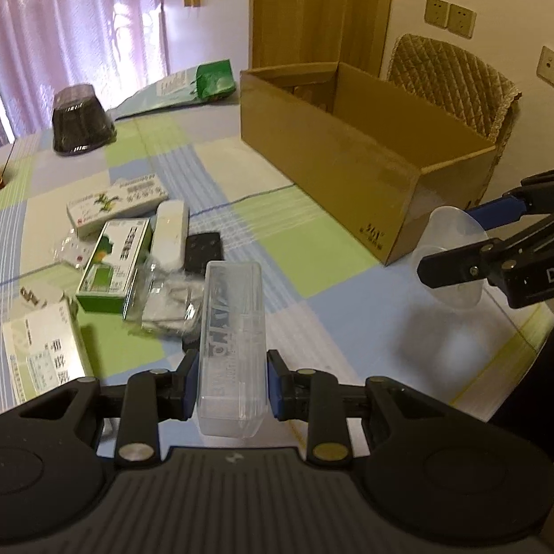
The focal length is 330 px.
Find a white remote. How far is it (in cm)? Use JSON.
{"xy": [171, 228], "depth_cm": 37.9}
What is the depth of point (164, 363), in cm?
28.5
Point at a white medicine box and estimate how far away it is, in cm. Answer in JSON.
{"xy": [42, 348], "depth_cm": 24.3}
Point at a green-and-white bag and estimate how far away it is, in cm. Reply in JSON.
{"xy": [189, 86], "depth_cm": 60.9}
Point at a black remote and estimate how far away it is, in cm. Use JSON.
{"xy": [202, 250], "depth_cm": 35.5}
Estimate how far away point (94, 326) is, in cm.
30.9
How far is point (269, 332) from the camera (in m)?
0.306
